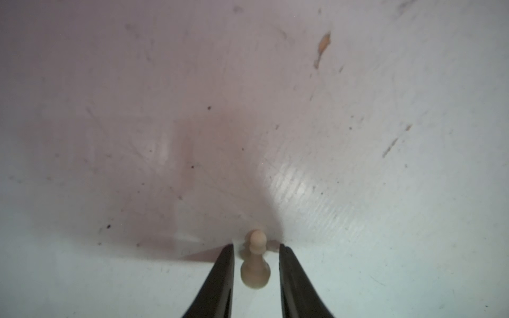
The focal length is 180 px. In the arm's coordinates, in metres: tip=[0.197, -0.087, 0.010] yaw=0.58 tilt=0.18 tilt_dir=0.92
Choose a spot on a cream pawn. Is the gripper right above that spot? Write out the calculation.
Cream pawn: at (254, 265)
Going straight down, the gripper lands at: (255, 256)
Offset right in the image ≈ 0.000 m
Offset up in the image ≈ -0.006 m
Image right, in the arm's axes = (cos(yaw), sin(yaw)) = (cos(0.58), sin(0.58)) = (0.836, 0.548)
Image up, in the arm's axes = (-sin(yaw), cos(yaw)) = (-0.548, 0.836)
Move = offset right × image right + offset up × image up = 0.000 × (0.836, 0.548) + (-0.006) × (-0.548, 0.836) = (0.003, -0.005) m
New position = tip + move = (0.197, -0.087) + (0.003, -0.005) = (0.200, -0.092) m
Length of the move = √(0.003² + (-0.005)²) = 0.006 m
Lined up (within 0.02 m)? 0.006 < 0.02, so yes
